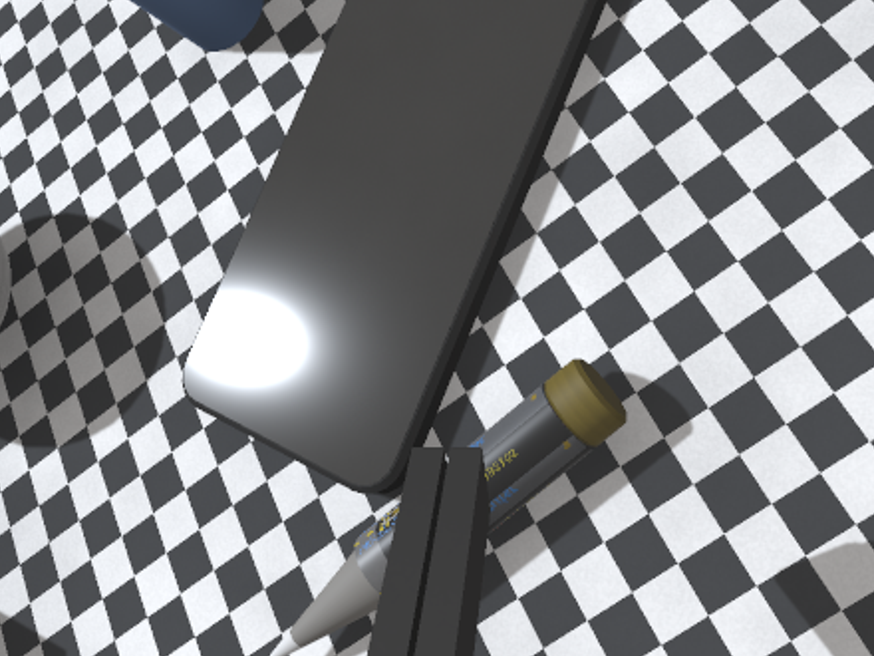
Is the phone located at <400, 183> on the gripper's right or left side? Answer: Left.
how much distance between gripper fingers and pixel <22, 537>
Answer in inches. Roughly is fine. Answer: About 7 inches.
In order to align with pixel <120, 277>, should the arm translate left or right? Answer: Left.
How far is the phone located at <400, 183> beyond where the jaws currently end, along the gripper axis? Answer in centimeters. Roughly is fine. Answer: About 9 centimeters.
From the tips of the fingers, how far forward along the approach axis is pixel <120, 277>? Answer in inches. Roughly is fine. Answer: About 4 inches.
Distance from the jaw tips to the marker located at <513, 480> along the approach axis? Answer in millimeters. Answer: About 25 millimeters.
